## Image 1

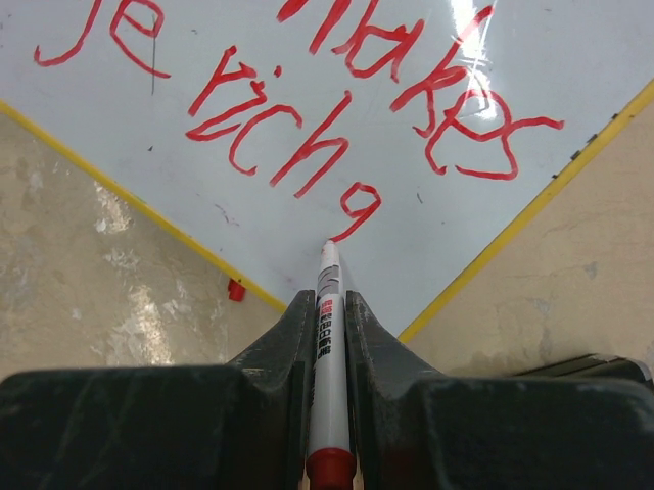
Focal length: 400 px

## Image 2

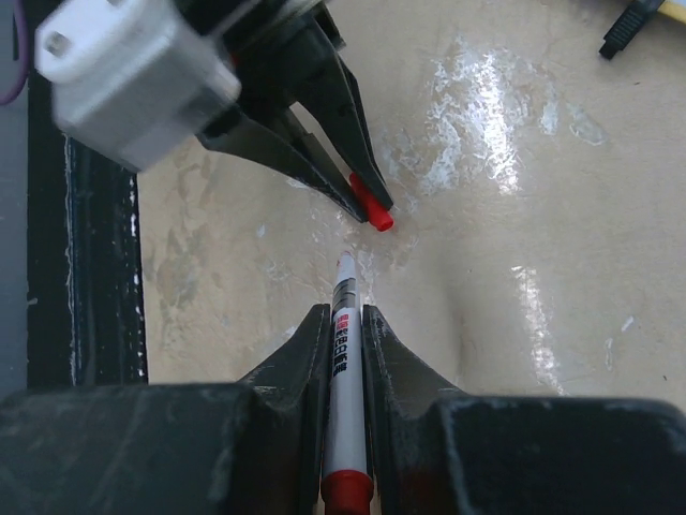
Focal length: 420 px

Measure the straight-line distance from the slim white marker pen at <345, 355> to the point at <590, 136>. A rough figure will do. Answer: 217 mm.
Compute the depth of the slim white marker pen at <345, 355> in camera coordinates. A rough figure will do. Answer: 117 mm.
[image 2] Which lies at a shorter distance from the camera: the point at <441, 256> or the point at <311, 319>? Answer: The point at <311, 319>.
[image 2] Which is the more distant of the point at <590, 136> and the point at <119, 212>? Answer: The point at <119, 212>.
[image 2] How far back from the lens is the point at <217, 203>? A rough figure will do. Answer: 318 mm.
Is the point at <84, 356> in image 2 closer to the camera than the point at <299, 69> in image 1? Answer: No.
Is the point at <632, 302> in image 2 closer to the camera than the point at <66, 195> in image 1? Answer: Yes.
